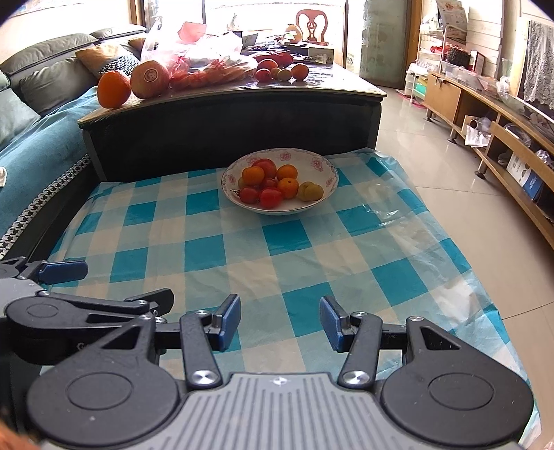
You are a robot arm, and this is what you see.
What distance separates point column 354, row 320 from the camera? About 95 mm
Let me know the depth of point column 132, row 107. About 411 mm
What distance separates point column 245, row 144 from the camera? About 475 mm
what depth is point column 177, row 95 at About 417 mm
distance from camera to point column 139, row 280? About 297 mm
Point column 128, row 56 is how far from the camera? About 1145 mm
